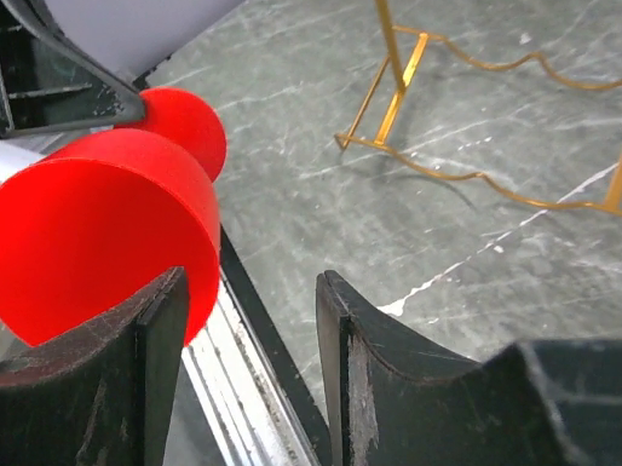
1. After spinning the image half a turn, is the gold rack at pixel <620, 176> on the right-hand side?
no
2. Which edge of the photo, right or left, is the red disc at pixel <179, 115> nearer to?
left
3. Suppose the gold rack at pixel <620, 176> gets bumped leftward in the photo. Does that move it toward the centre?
yes
